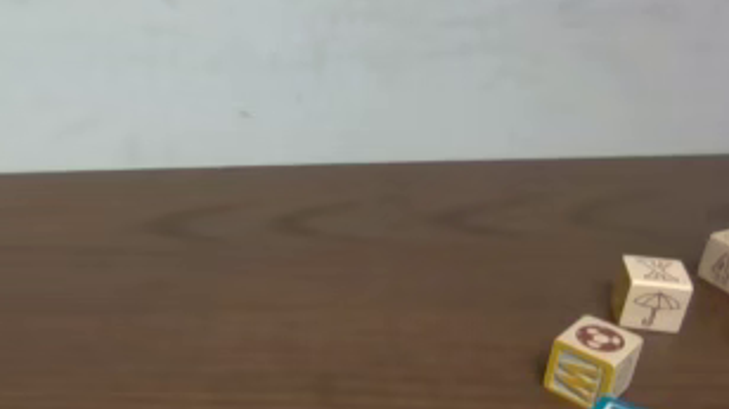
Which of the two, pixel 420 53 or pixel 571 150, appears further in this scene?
pixel 571 150

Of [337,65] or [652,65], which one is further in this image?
[652,65]

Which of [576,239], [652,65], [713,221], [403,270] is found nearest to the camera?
[403,270]

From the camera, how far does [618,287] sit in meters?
0.445

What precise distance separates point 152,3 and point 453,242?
26.7 cm

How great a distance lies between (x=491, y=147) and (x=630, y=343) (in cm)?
28.7

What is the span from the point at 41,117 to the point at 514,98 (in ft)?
1.180

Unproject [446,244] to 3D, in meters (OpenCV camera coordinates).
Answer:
(0.050, 0.027, 0.513)

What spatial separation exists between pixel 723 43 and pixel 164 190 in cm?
42.5

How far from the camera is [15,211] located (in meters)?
0.520

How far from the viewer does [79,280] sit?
44.5cm

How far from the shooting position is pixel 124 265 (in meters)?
0.462

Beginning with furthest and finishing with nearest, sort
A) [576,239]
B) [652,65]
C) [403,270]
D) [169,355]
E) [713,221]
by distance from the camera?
[652,65]
[713,221]
[576,239]
[403,270]
[169,355]

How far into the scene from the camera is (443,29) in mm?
590

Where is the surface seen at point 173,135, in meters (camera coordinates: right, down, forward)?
(-0.148, -0.053, 0.587)

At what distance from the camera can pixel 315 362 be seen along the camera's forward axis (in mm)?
390

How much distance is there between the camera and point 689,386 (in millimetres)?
397

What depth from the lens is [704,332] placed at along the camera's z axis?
17.38 inches

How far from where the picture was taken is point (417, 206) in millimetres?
561

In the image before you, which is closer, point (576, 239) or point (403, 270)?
point (403, 270)

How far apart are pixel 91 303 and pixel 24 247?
0.287ft

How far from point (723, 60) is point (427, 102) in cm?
22.0

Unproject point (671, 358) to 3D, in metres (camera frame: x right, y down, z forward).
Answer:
(0.153, 0.080, 0.419)
